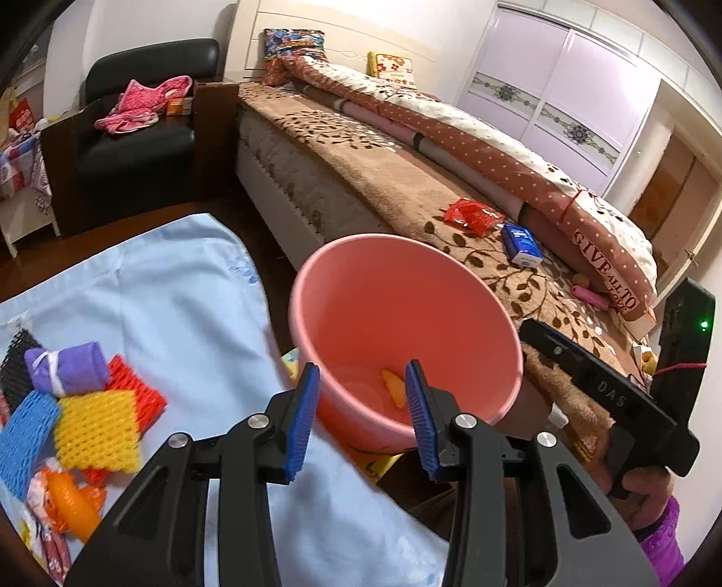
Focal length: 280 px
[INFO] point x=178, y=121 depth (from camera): 0.837 meters
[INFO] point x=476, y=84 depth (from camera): 2.056 meters
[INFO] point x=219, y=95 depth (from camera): 0.757 meters
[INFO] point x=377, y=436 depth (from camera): 0.173 meters
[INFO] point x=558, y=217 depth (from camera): 0.392 meters
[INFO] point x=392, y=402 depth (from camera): 0.412 meters
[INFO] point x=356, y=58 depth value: 1.370 meters
